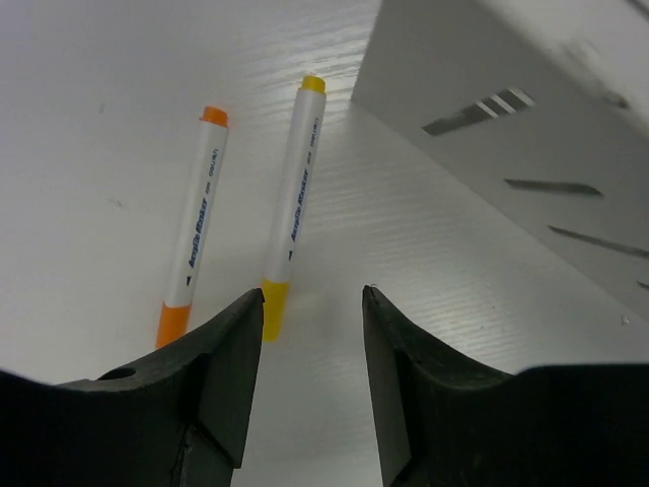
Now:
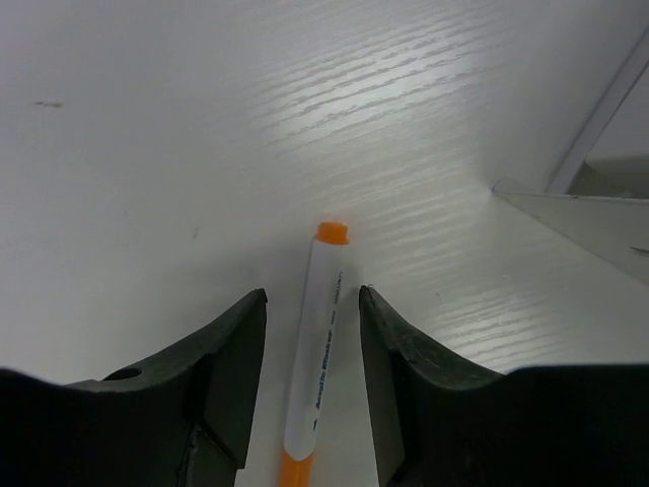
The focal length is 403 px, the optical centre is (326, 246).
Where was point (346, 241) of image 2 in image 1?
[224, 125]
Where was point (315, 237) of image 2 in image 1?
[200, 120]
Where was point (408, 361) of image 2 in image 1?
on the gripper
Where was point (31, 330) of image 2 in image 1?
out of view
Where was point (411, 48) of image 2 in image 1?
out of view
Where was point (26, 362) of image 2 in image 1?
out of view
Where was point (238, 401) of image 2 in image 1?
on the gripper
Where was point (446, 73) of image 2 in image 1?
out of view
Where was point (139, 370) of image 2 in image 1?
on the gripper
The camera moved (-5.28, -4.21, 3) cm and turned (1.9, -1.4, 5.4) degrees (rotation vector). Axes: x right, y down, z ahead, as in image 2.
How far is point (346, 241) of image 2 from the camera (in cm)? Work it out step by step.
Same point in image 1: (224, 125)
Lens distortion: small
Without the rotation = (224, 125) rotated by (-1.9, 1.4, -5.4) degrees = (225, 150)
Disparity in x = 225 − 346 = -121 px
Pixels from centre = 225 − 326 = -101 px
Depth = (focal length × move right − pixels from centre × move ahead) / disparity = (403 × (-5.28) − (-101) × 3) / (-121) = (-2127.84 − (-303)) / (-121) = -1824.84 / (-121) = 15.1 cm
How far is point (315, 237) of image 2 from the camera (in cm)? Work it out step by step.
Same point in image 1: (200, 120)
Lens distortion: small
Without the rotation = (200, 120) rotated by (-1.9, 1.4, -5.4) degrees = (201, 147)
Disparity in x = 201 − 315 = -114 px
Pixels from centre = 201 − 326 = -125 px
Depth = (focal length × move right − pixels from centre × move ahead) / disparity = (403 × (-5.28) − (-125) × 3) / (-114) = (-2127.84 − (-375)) / (-114) = -1752.84 / (-114) = 15.4 cm
